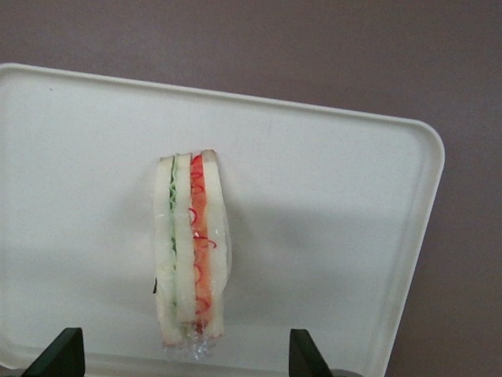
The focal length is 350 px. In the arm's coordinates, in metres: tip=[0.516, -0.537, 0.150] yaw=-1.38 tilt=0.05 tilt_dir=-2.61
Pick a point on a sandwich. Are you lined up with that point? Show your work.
Sandwich: at (190, 249)
Spot straight below the gripper: (194, 276)
Gap right in the image ≈ -0.003 m
Gap up in the image ≈ 0.018 m
Image right, in the arm's axes = (cos(yaw), sin(yaw)) = (cos(-1.38), sin(-1.38)) = (0.190, -0.982)
Image up, in the arm's axes = (-sin(yaw), cos(yaw)) = (0.982, 0.190)
Move = gap right × image right + gap up × image up = -0.003 × (0.190, -0.982) + 0.018 × (0.982, 0.190) = (0.017, 0.006) m
Goal = tip + move = (0.516, -0.537) + (0.017, 0.006) = (0.533, -0.531) m
Length of the move = √(0.017² + 0.006²) = 0.018 m
Lined up (within 0.02 m)? 0.018 < 0.02, so yes
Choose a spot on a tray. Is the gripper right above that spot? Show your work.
Tray: at (330, 207)
Spot straight below the gripper: (194, 276)
Gap right in the image ≈ 0.115 m
Gap up in the image ≈ 0.032 m
Image right, in the arm's axes = (cos(yaw), sin(yaw)) = (cos(-1.38), sin(-1.38)) = (0.190, -0.982)
Image up, in the arm's axes = (-sin(yaw), cos(yaw)) = (0.982, 0.190)
Move = gap right × image right + gap up × image up = 0.115 × (0.190, -0.982) + 0.032 × (0.982, 0.190) = (0.053, -0.107) m
Goal = tip + move = (0.516, -0.537) + (0.053, -0.107) = (0.569, -0.644) m
Length of the move = √(0.053² + (-0.107)²) = 0.119 m
Lined up (within 0.02 m)? 0.119 ≥ 0.02, so no
